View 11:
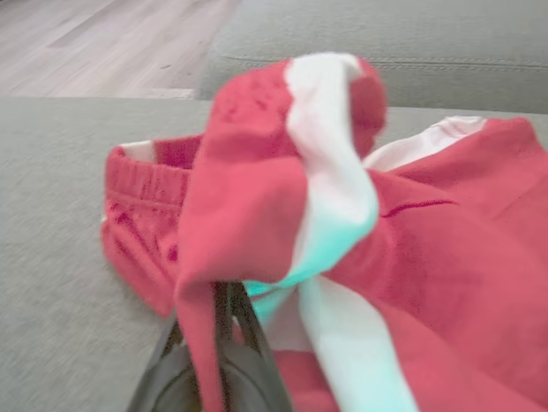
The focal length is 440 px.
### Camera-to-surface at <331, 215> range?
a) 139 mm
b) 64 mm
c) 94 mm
c)

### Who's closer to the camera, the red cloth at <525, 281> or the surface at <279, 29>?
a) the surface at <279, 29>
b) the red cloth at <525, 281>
b)

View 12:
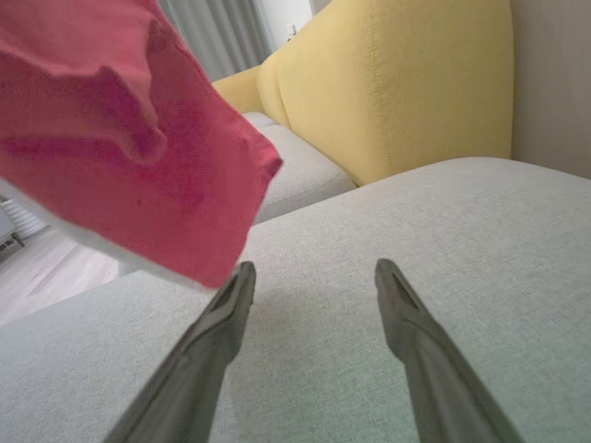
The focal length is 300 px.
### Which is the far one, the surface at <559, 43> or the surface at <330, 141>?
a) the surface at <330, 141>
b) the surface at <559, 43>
a)

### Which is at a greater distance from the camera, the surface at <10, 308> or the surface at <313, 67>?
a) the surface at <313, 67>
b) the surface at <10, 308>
b)

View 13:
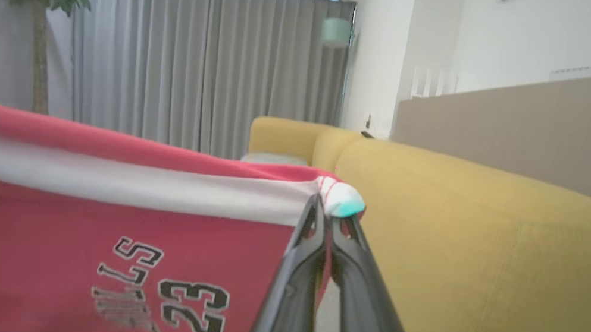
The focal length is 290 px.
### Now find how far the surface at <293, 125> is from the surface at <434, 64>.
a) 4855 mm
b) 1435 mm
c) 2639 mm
b)

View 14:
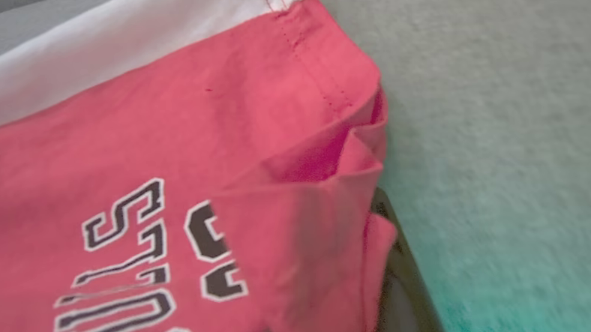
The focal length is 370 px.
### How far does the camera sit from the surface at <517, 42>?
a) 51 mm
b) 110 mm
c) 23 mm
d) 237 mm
b)

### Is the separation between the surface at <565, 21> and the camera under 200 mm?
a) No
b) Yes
b)

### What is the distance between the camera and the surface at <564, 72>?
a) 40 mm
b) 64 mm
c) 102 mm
c)

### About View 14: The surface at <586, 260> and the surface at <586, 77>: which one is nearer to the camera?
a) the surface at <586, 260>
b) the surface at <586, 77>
a)

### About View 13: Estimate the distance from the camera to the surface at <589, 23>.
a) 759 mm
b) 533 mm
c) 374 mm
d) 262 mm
a)

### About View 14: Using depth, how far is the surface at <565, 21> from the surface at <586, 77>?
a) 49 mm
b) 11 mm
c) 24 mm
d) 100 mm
c)

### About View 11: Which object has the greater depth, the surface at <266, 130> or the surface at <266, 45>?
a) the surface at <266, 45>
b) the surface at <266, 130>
a)

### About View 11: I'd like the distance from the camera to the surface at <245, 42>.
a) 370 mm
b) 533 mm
b)

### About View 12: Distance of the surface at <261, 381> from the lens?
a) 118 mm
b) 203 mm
b)

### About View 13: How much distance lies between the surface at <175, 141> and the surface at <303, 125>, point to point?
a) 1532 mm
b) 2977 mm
a)

